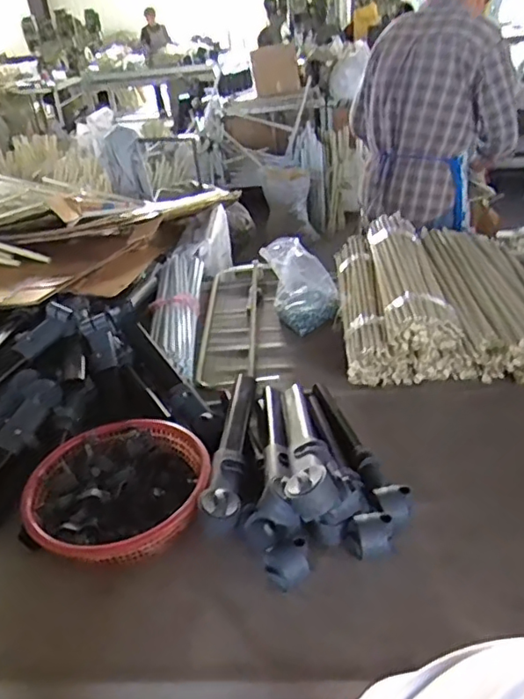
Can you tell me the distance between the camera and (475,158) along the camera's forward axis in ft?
6.688

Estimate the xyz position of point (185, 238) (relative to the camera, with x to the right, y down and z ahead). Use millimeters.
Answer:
(-302, -442, 2221)

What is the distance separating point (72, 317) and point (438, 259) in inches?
39.02

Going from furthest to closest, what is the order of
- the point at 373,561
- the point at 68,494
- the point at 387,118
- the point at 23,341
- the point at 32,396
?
the point at 387,118
the point at 23,341
the point at 32,396
the point at 68,494
the point at 373,561

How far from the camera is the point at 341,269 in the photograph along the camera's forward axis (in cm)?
169.2

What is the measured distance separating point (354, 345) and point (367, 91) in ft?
4.059

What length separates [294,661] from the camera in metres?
0.749

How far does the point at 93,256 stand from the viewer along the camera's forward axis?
1.780 metres

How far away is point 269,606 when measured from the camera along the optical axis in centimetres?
80.3

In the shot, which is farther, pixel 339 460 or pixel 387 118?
pixel 387 118

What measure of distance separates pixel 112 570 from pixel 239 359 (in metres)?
0.648

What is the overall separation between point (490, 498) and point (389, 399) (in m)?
0.304

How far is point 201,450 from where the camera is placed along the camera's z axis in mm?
1002

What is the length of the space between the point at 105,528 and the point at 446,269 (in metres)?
1.095

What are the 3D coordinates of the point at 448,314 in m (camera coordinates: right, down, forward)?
(0.417, -0.078, 1.247)

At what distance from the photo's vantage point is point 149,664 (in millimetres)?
771

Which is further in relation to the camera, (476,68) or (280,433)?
(476,68)

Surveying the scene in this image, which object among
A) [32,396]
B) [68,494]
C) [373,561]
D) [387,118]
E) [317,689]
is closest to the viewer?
[317,689]

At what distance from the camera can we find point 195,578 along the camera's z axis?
0.853m

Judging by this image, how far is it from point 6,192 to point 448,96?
73.47 inches

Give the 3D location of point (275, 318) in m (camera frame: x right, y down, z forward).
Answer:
(0.039, -0.088, 1.579)

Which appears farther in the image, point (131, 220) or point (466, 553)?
point (131, 220)

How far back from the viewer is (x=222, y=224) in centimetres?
234.8
